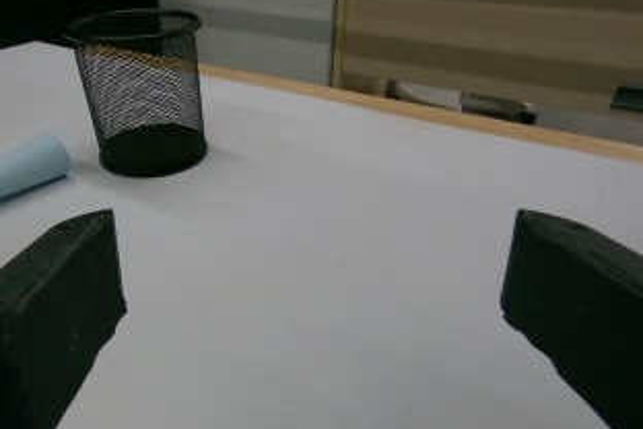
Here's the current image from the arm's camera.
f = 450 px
**I'm curious how wide the cup at pixel <134, 42> is.**
about 0.07 m

**Can u tell how long the cup at pixel <134, 42> is**
about 0.12 m

**In this picture, how far from the camera is the brush handle at pixel <36, 163>?**
about 0.30 m

**Please report the distance between the lens and the cup at pixel <134, 42>.**
about 0.27 m

**Compute the norm of the vector from the cup at pixel <134, 42> to the brush handle at pixel <36, 163>.**
about 0.11 m

